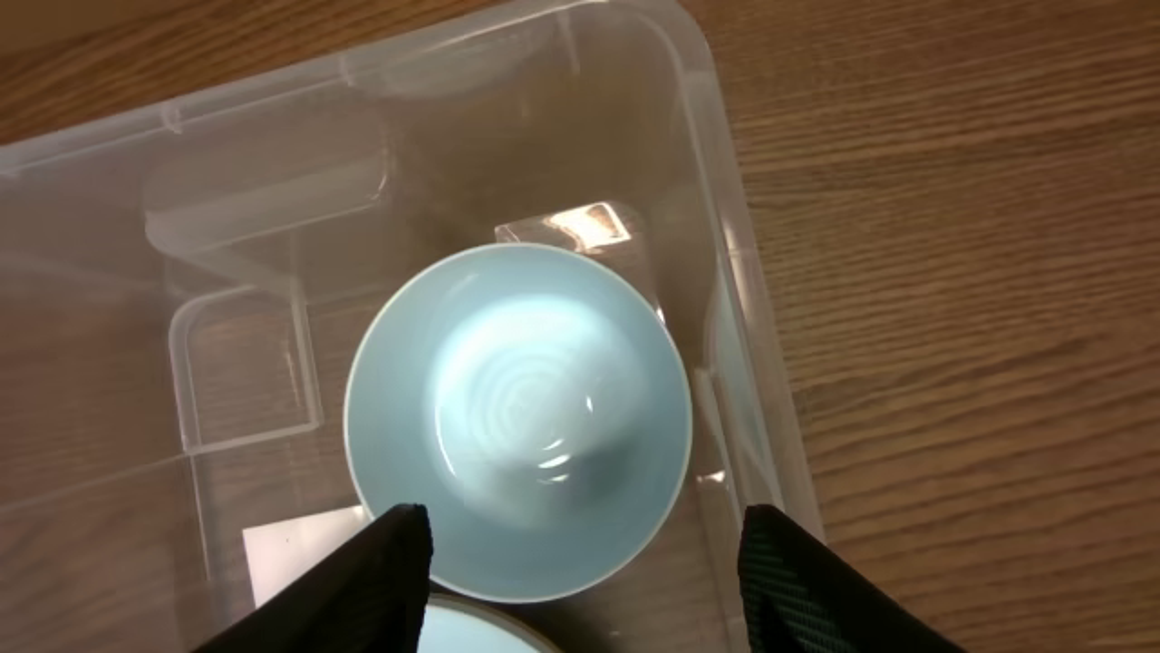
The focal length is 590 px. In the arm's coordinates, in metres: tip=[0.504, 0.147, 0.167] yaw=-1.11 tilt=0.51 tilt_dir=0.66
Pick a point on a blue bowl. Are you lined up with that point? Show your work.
Blue bowl: pixel (521, 409)
Going straight down, the gripper lands at: (613, 441)
Offset right in the picture: about -0.037 m
Offset up in the picture: about 0.012 m
Picture right, in the arm's axes = (cos(yaw), sin(yaw)) = (cos(-1.11), sin(-1.11)) = (0.445, -0.896)
Picture up, in the arm's axes = (-sin(yaw), cos(yaw)) = (0.896, 0.445)
Move = offset right * picture right + offset up * picture up = -0.037 * (0.445, -0.896) + 0.012 * (0.896, 0.445) = (-0.006, 0.038) m
Goal = tip + move = (0.504, 0.147) + (-0.006, 0.038) = (0.498, 0.185) m
Length of the move = sqrt((-0.006)^2 + 0.038^2) = 0.038 m
Lined up (within 0.02 m)? 0.038 >= 0.02, so no
